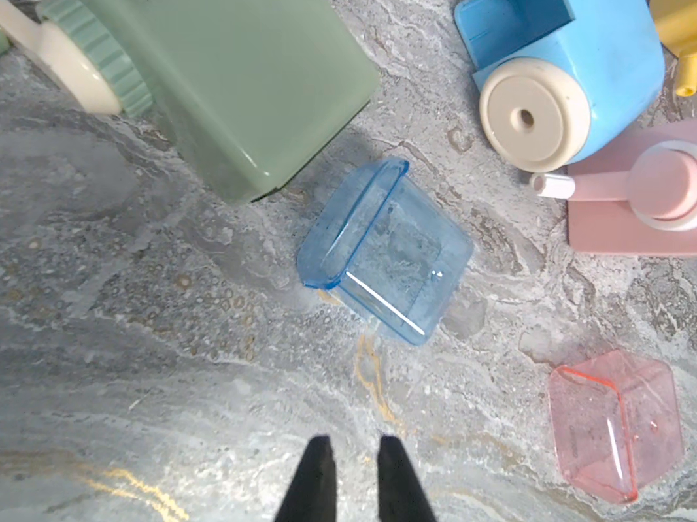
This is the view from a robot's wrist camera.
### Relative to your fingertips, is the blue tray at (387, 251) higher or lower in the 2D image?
higher

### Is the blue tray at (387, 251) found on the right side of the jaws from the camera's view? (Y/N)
Y

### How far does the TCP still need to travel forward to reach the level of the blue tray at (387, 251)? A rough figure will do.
8 centimeters

